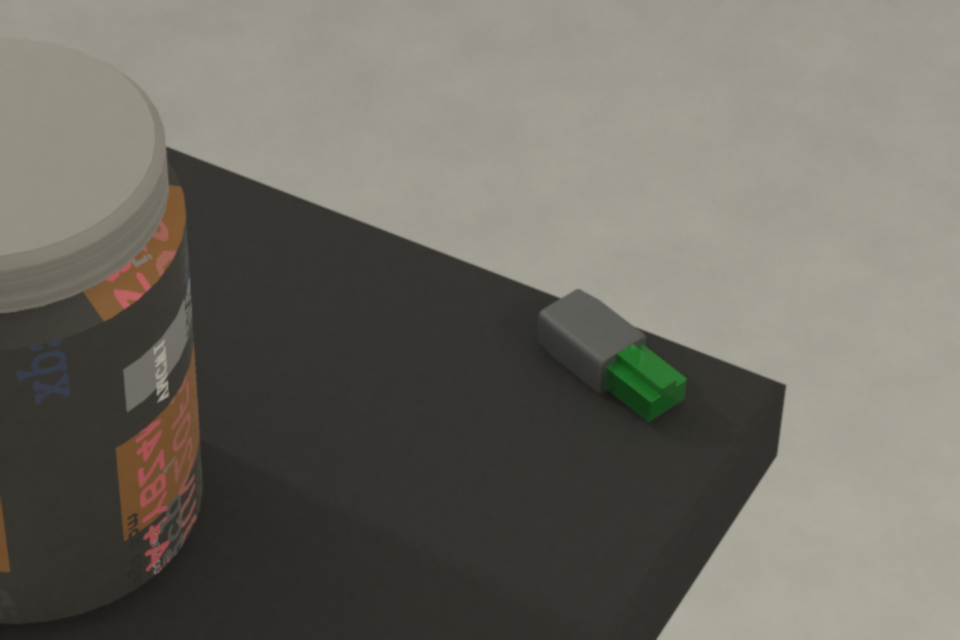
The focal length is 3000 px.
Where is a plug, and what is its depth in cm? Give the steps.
Pixel: (608, 354)
Edges: (548, 306), (673, 405)
Apparent size = √((673 - 548)² + (405 - 306)²) = 159 px
True size ≈ 3.8 cm
Distance from the camera = focal length · true size / apparent size = 3000 · 3.8 / 159 = 71.7 cm
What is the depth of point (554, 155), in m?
1.984
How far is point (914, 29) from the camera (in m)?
2.090
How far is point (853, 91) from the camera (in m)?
2.039
